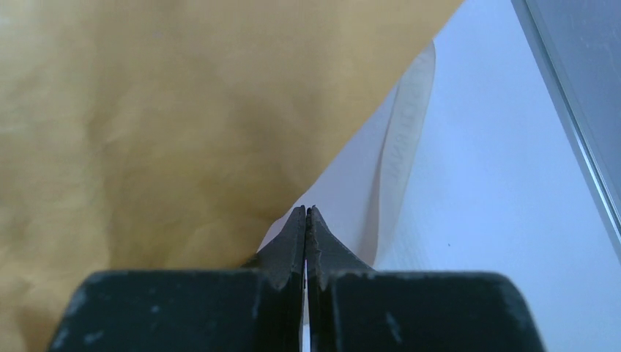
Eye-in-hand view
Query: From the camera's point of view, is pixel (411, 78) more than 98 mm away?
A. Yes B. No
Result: A. Yes
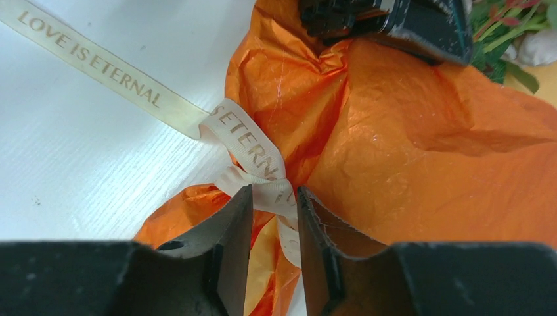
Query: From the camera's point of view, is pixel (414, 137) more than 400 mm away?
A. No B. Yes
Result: A. No
